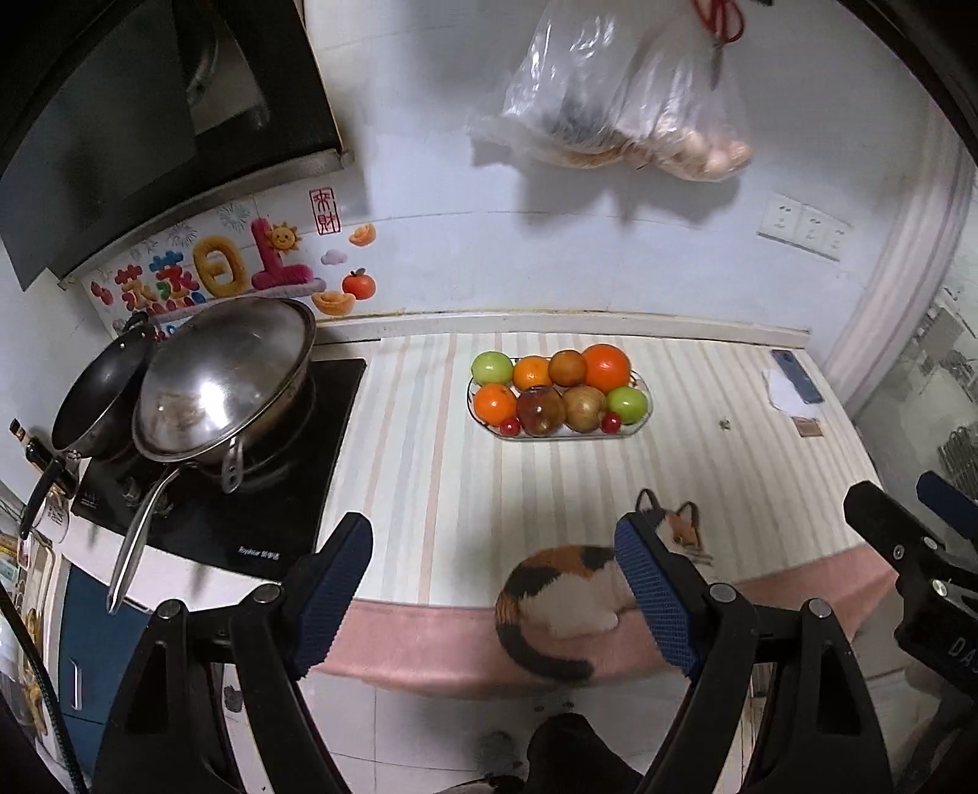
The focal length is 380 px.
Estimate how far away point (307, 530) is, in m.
0.425
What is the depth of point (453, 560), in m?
0.410
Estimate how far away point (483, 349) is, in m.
0.642
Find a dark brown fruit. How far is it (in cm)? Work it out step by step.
Pixel: (541, 411)
Opposite edges: (540, 386), (540, 436)
Size in the image = 436 - 386 = 50 px
Actual size ≈ 6.2 cm
Distance = focal length * actual size / size in the image = 380 * 6.2 / 50 = 47.1 cm
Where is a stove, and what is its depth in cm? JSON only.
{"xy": [256, 530], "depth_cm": 41.9}
